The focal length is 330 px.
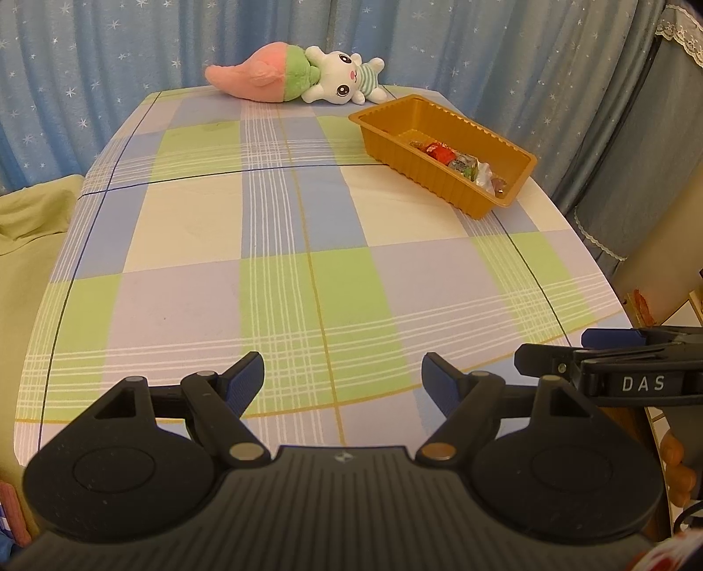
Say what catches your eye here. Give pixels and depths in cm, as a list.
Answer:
- orange plastic tray (491, 200): 38.1 cm

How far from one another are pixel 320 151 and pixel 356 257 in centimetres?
23.4

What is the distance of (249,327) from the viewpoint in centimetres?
30.5

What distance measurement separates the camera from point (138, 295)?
30.7 centimetres

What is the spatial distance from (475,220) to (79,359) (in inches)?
20.99

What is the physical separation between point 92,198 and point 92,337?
25.7 centimetres

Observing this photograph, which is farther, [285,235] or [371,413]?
[285,235]

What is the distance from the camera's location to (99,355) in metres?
0.257

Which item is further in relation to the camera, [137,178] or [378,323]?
[137,178]

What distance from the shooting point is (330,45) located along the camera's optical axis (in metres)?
0.710

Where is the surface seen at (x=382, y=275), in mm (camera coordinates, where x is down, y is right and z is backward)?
(-4, 43, -366)

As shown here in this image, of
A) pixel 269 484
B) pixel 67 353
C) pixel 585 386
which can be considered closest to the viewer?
pixel 269 484

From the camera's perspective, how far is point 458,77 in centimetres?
89.0

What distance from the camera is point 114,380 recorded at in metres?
0.246

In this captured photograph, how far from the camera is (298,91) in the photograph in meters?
0.583

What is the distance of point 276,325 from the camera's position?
311 mm

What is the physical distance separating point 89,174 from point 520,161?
0.759 meters

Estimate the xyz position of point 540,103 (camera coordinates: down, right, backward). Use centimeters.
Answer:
(-70.1, 79.0, -100.5)
